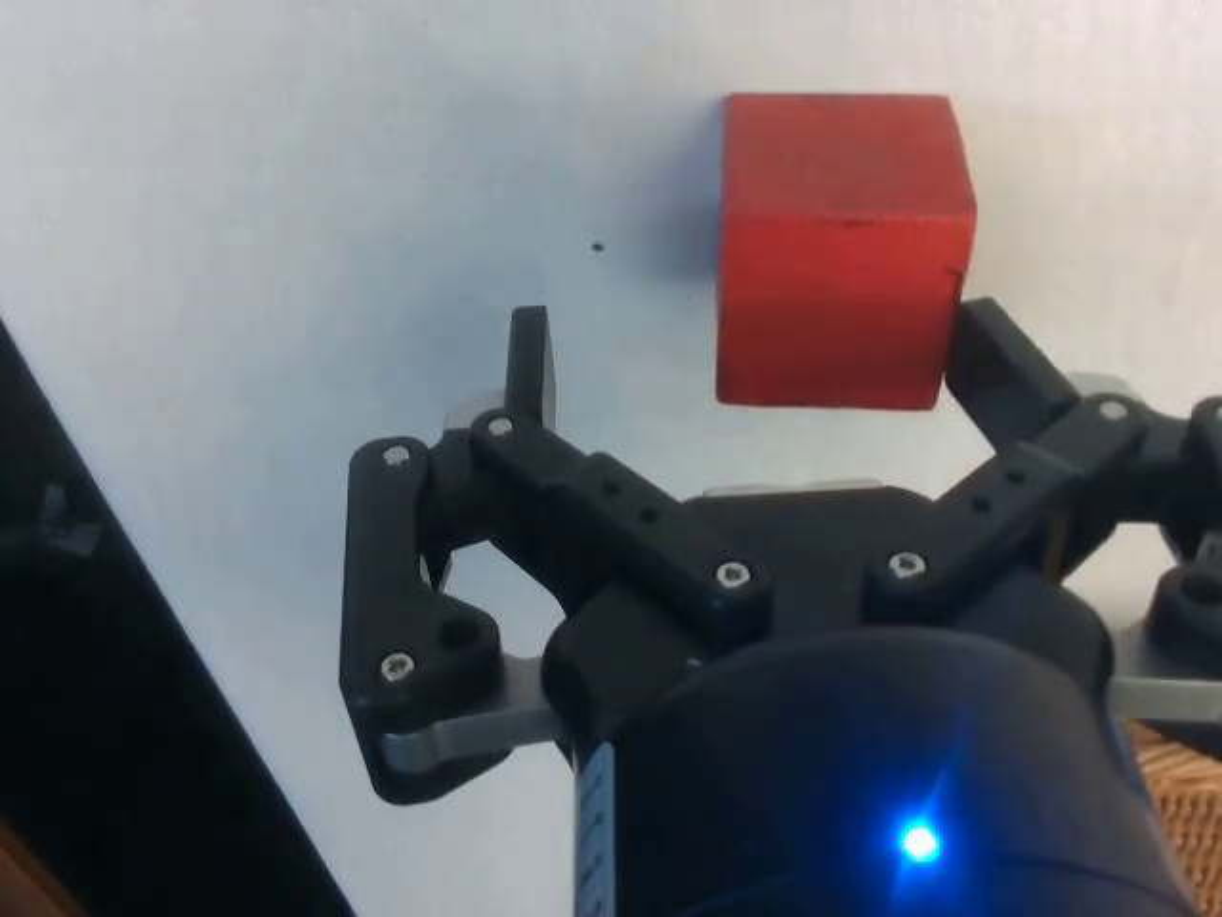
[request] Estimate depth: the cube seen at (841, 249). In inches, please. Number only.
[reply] 8.2
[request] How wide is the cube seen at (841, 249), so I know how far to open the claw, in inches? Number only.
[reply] 1.7
